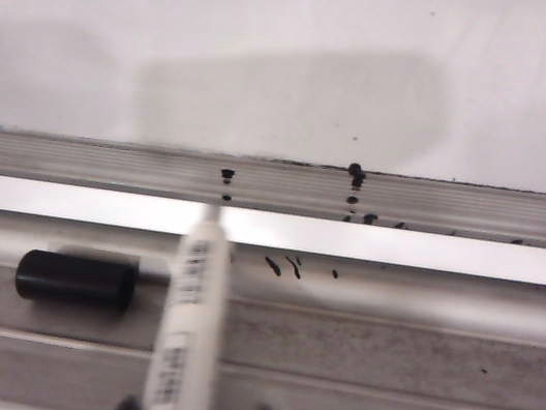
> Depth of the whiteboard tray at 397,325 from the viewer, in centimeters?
14.4
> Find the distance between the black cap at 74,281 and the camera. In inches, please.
5.7
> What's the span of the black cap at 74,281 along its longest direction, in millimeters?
36
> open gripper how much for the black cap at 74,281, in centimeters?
1.5
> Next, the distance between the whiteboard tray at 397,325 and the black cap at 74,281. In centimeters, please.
10.0
